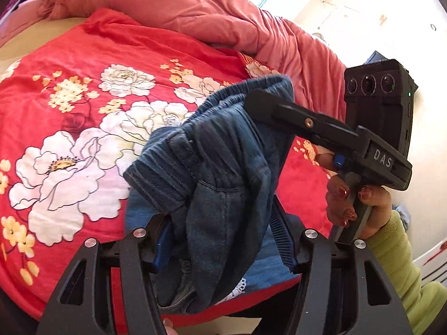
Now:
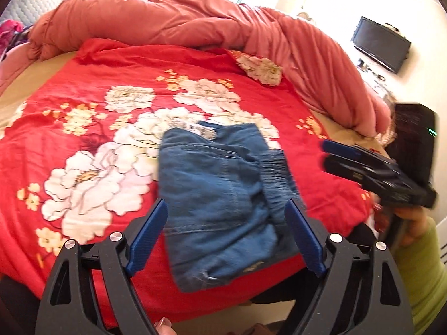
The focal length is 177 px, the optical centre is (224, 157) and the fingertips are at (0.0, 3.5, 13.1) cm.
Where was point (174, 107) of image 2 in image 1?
[172, 102]
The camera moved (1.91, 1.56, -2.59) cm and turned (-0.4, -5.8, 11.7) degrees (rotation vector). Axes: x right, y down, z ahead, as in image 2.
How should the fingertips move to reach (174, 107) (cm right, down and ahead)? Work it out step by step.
Same point in image 1: (172, 102)
Lens distortion: small
With the camera's turn undone = (172, 102) rotated by (0.4, 5.8, -11.7) degrees = (181, 112)
Shift in x = 181 - 174 = 7 px, too small to triangulate
Estimated depth ~ 32.9 cm
Right of the camera ~ -9.9 cm
Down from the camera ~ -9.7 cm
Offset = (right, down, depth) - fingertips = (-9.9, -9.7, 32.9) - (0.0, 3.5, 13.1) = (-9.9, -13.2, 19.8) cm
Between the fingers? no
